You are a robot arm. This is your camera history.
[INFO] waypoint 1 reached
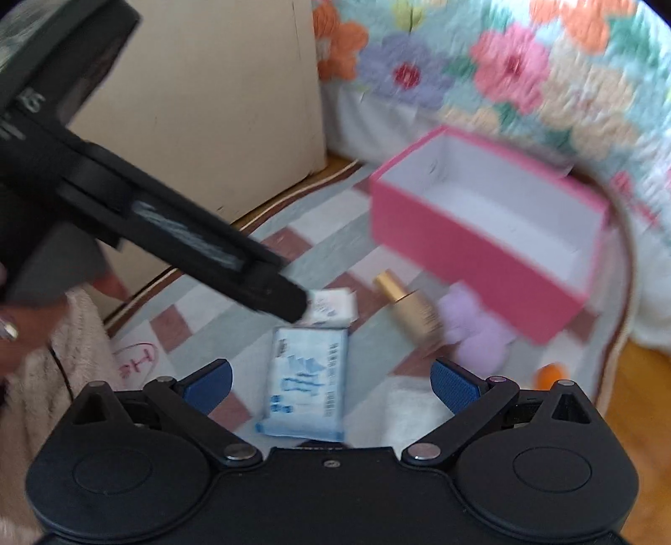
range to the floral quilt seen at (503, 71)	33.8 cm
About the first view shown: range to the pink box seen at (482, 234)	27.2 cm
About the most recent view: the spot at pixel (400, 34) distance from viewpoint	35.8 cm
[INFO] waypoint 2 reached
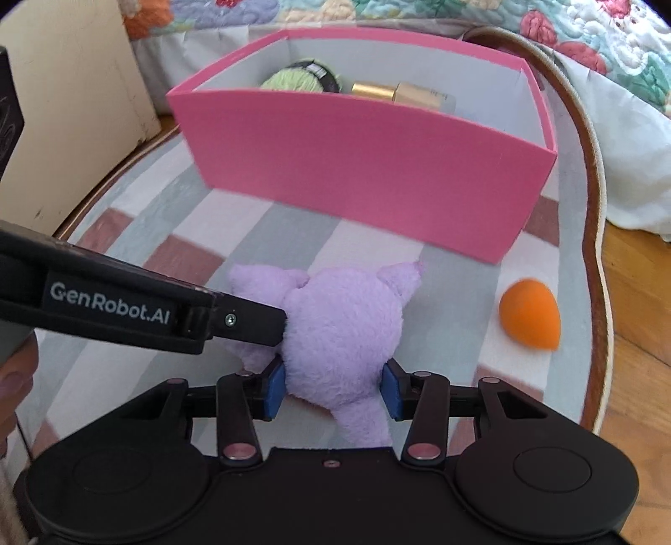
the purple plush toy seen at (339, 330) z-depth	12.5 cm
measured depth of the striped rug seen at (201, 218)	25.7 cm
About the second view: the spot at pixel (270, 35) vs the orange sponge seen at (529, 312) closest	the orange sponge seen at (529, 312)
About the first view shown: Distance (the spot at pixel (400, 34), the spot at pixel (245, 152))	31.2 cm
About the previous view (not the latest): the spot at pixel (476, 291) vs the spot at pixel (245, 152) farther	the spot at pixel (245, 152)
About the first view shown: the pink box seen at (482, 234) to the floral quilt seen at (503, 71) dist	31.6 cm
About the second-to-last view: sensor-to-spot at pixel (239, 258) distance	12.2 cm
